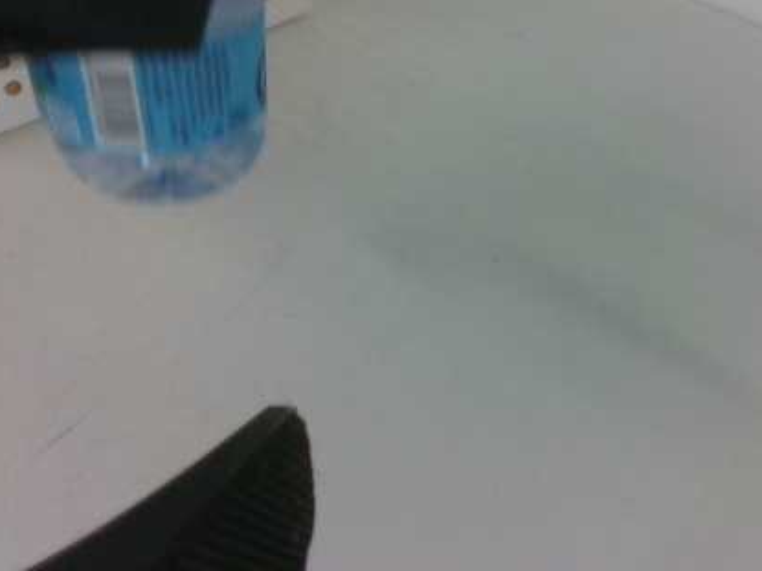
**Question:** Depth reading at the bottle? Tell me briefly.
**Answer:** Maybe 235 mm.

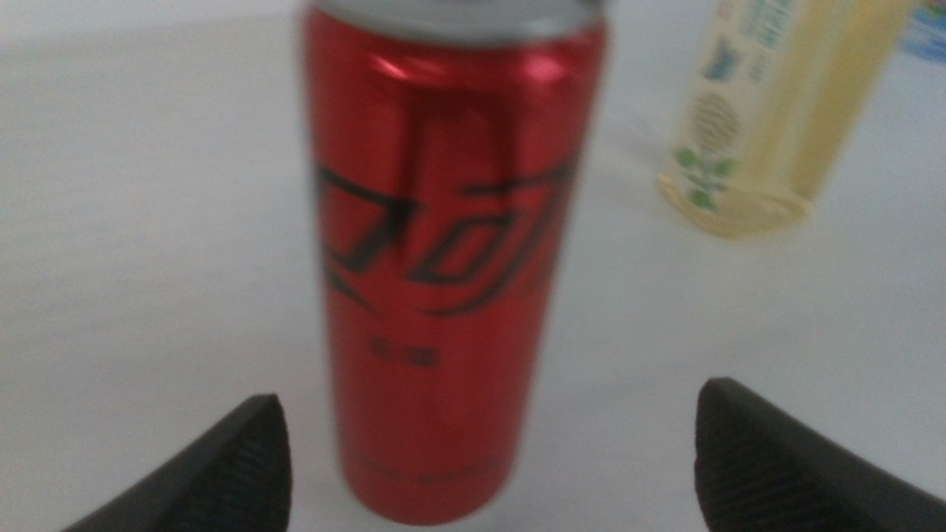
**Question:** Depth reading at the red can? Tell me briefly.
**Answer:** Maybe 138 mm.

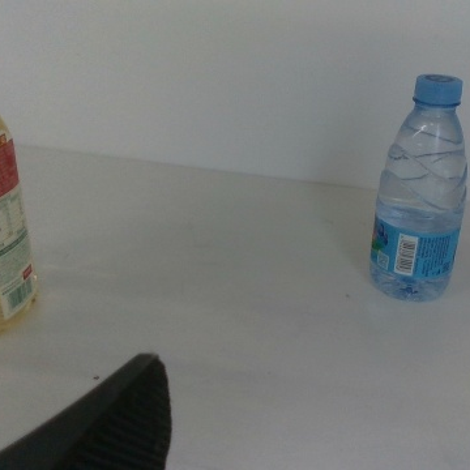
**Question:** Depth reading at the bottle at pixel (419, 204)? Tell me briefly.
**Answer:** Maybe 423 mm.

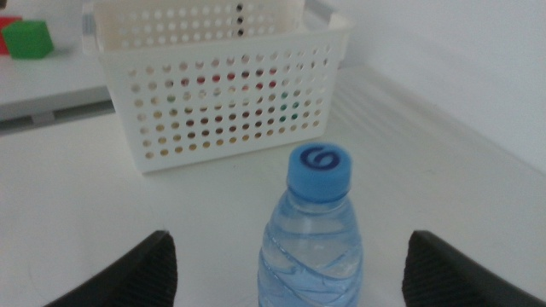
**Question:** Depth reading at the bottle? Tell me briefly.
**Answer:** Maybe 201 mm.

